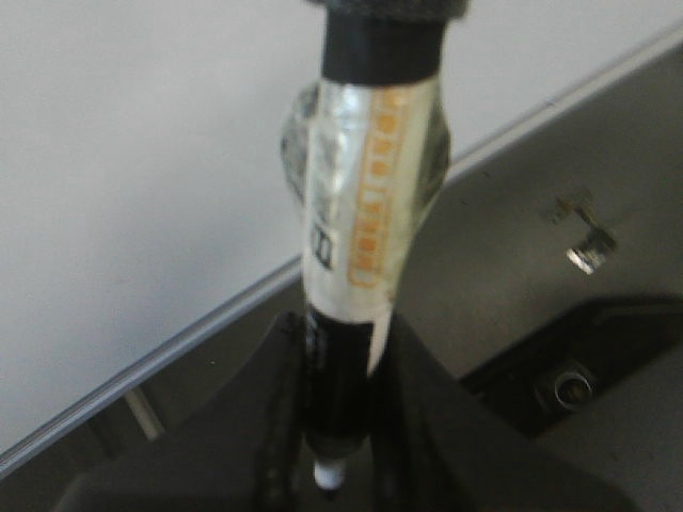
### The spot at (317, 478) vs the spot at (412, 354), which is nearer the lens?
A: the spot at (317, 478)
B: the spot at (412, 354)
B

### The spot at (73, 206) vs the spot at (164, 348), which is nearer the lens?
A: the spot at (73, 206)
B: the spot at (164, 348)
A

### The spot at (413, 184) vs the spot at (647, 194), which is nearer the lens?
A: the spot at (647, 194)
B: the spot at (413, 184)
B

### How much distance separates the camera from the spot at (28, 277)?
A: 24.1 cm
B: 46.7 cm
A

